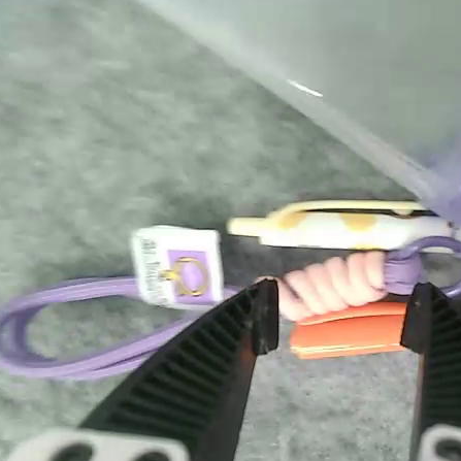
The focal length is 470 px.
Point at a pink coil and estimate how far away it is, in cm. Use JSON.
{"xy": [332, 282], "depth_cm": 15.4}
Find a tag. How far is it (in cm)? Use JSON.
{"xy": [177, 267], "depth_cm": 16.6}
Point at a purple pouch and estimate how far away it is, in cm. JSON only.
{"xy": [408, 66], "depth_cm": 13.5}
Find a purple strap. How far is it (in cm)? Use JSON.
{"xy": [60, 328], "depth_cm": 20.2}
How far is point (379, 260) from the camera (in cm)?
15.0
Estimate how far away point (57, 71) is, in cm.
15.6
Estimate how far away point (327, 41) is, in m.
0.137
